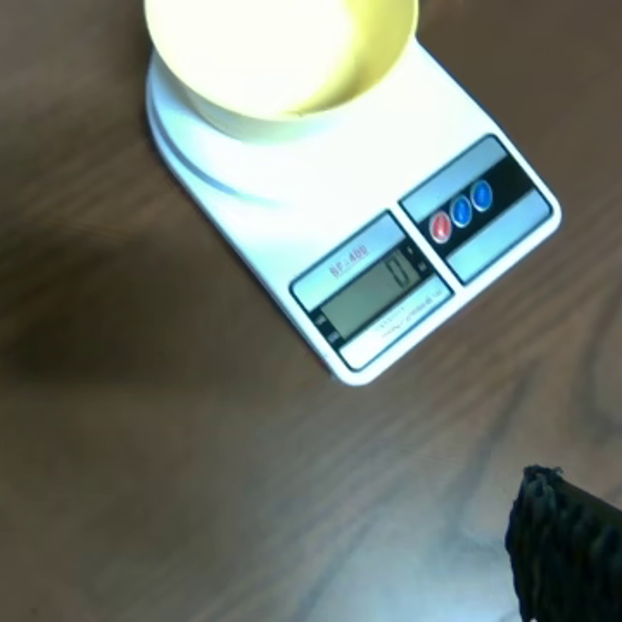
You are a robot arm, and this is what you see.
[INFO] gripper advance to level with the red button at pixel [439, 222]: 8.2 in
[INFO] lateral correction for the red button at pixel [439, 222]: Right by 3.9 in
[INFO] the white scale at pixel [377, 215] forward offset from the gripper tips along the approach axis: 8.2 in
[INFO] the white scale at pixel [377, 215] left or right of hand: Right
